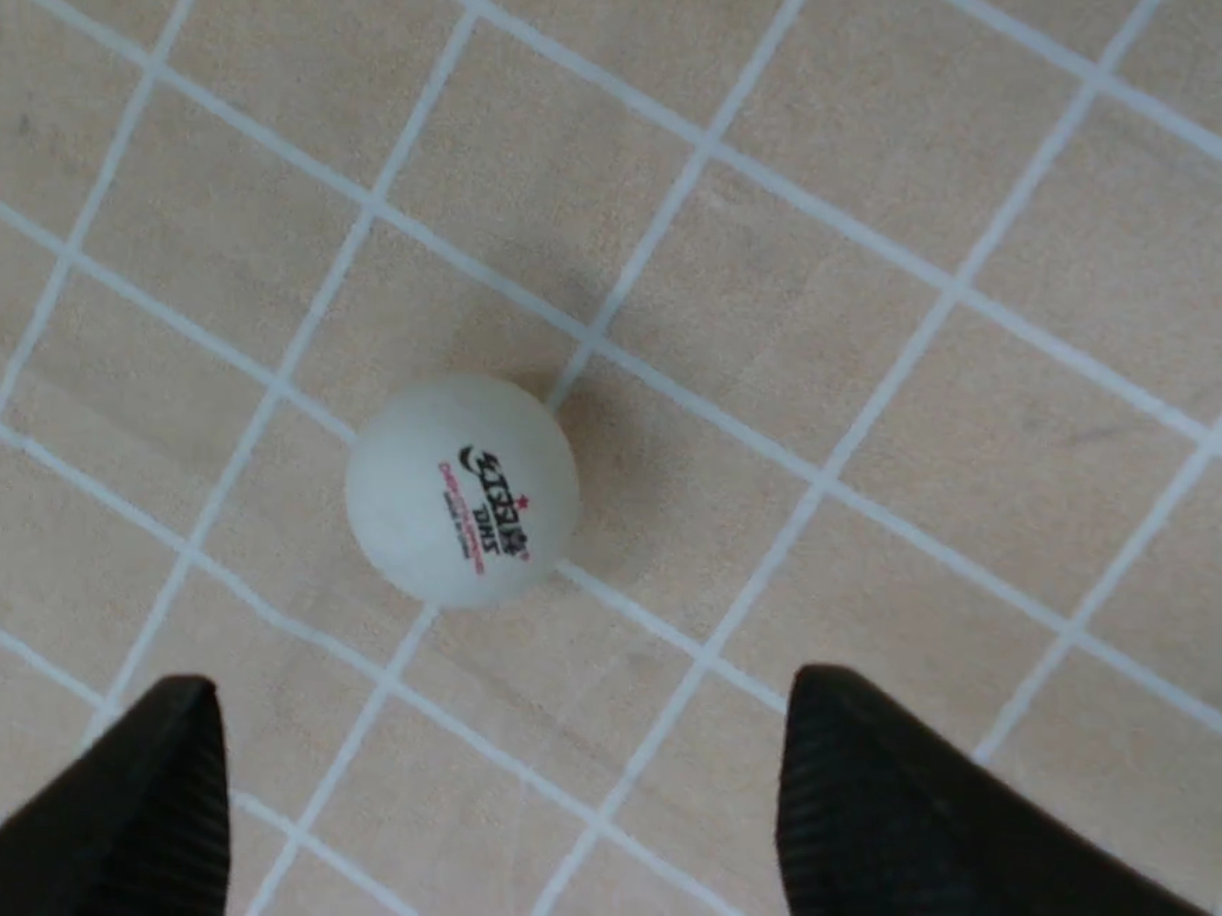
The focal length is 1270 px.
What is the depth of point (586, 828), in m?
0.247
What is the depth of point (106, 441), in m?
0.254
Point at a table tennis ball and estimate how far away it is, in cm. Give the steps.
Position in the image: (462, 470)
Endpoints: (462, 375), (462, 606)
Size in the image = 606 - 375 = 231 px
Real size ~ 3.8 cm
Depth = focal length * real size / size in the image = 1270 * 3.8 / 231 = 20.9 cm
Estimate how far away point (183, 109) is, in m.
0.238
